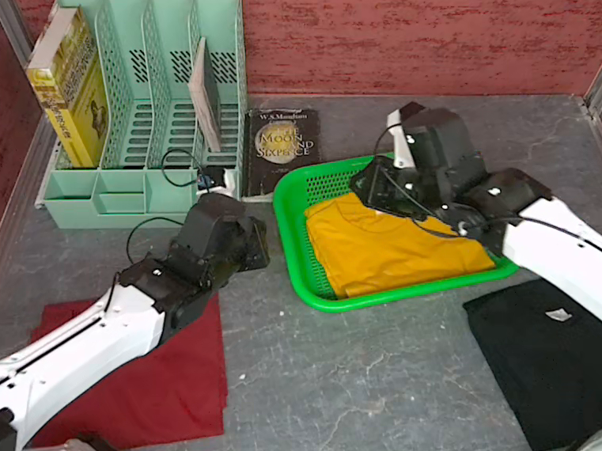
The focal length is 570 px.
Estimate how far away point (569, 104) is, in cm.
123.7
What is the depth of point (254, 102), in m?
1.226
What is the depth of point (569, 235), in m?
0.526
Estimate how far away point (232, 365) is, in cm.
86.8
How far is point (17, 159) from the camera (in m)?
1.152
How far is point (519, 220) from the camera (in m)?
0.547
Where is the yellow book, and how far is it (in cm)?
(66, 79), 94.8 cm
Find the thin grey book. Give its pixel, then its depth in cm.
(202, 84), 100.0 cm
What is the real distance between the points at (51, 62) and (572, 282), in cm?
78.9
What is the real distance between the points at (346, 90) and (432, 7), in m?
0.268
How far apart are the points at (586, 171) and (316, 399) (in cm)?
68.8
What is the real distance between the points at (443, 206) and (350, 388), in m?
0.396
